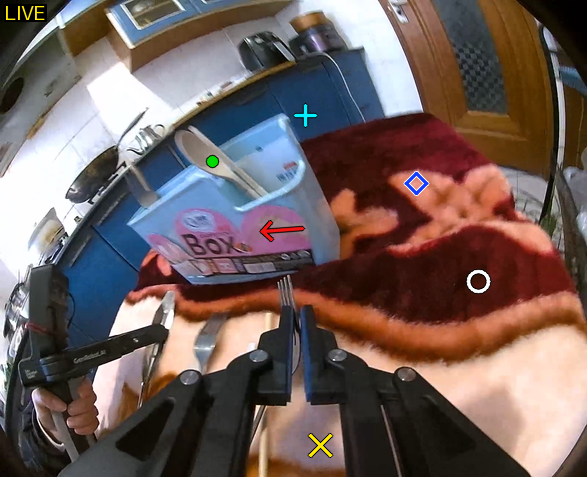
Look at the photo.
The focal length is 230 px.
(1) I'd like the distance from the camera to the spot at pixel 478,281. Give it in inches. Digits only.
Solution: 4.1
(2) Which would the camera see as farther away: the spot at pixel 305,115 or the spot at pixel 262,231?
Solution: spot at pixel 305,115
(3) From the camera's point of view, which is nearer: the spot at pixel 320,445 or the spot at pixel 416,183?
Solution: spot at pixel 320,445
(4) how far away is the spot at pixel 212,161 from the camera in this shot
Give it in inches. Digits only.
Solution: 6.6
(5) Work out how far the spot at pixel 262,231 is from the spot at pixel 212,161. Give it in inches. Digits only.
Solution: 3.0
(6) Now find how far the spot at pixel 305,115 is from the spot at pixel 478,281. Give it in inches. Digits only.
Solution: 40.1
